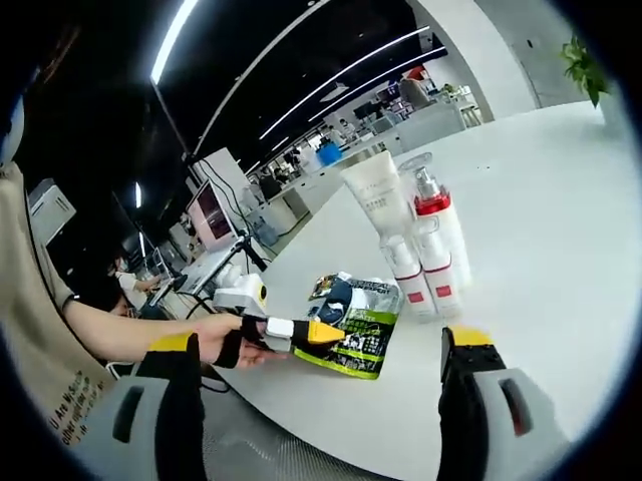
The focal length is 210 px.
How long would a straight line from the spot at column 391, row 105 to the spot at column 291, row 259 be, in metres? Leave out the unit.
4.684
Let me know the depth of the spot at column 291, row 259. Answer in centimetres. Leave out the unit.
65.4
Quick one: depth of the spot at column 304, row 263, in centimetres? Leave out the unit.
56.7
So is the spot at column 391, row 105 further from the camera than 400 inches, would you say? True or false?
false
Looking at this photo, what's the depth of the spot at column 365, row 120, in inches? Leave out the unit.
175.9
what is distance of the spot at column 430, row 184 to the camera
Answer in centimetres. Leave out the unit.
17.2
